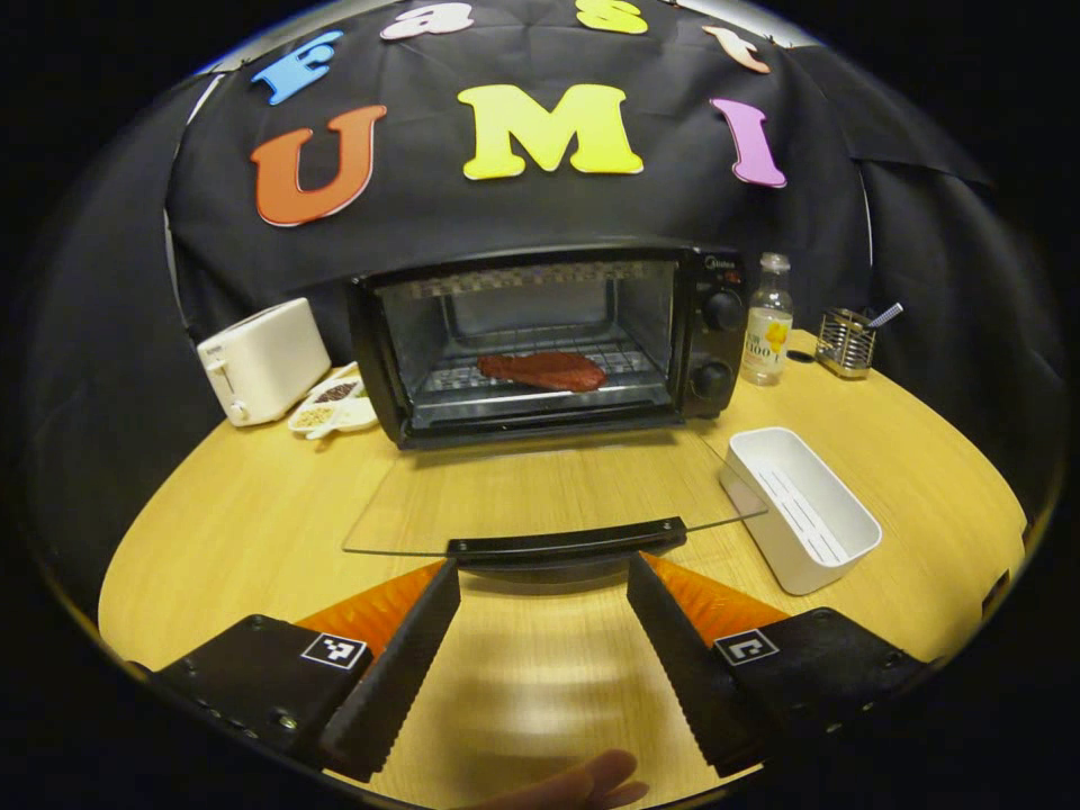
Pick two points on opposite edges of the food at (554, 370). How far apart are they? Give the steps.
True size ≈ 12.8 cm
Edges: (477, 363), (606, 375)
Size in the image = sqrt((606 - 477)^2 + (375 - 363)^2) = 130 px
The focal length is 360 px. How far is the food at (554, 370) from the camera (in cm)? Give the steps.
Depth = focal length * true size / size in the image = 360 * 12.8 / 130 = 35.4 cm
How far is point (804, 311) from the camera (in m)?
0.68
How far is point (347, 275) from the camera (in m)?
0.55
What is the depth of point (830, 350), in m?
0.41
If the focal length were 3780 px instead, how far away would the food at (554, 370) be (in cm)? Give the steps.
Depth = focal length * true size / size in the image = 3780 * 12.8 / 130 = 372.2 cm
